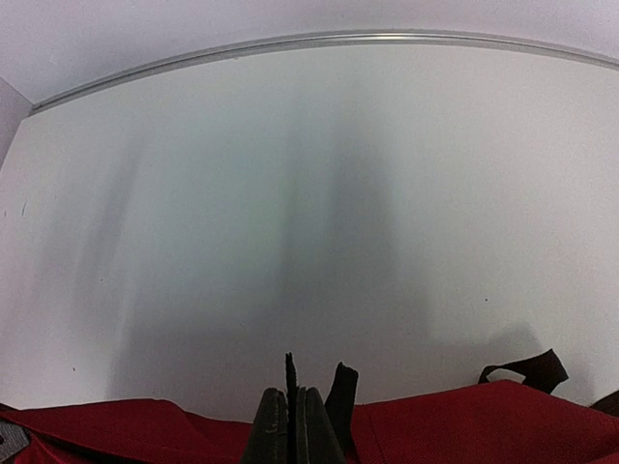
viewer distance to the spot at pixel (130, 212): 31.2 cm
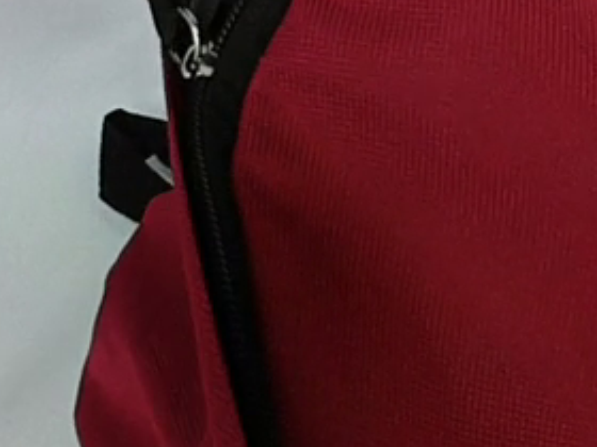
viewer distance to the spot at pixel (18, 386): 23.8 cm
